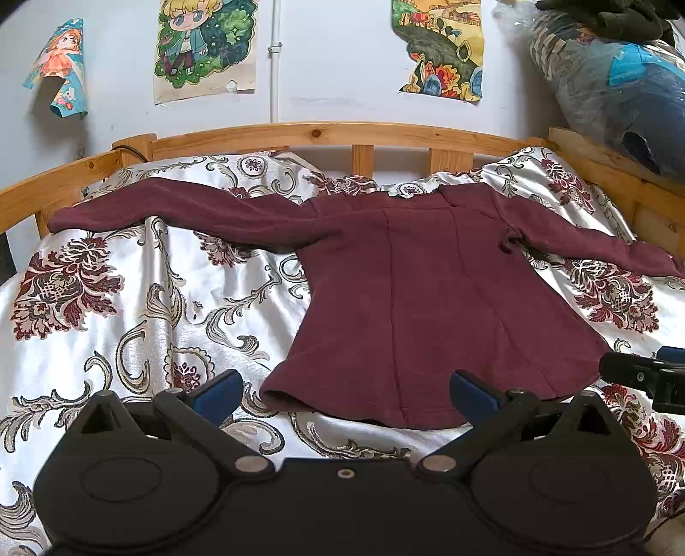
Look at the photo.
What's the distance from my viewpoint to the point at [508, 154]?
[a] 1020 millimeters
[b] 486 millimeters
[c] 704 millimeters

c

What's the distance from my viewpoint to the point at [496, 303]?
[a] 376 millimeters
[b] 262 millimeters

a

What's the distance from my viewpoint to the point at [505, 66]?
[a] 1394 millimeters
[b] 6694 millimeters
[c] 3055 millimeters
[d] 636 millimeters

d

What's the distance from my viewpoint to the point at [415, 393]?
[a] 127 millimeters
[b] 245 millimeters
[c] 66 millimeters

b

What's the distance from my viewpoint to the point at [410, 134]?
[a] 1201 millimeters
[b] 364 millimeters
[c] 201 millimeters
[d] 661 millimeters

d

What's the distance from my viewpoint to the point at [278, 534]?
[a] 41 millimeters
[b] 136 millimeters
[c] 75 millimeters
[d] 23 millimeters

a

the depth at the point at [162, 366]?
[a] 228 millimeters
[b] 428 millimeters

a

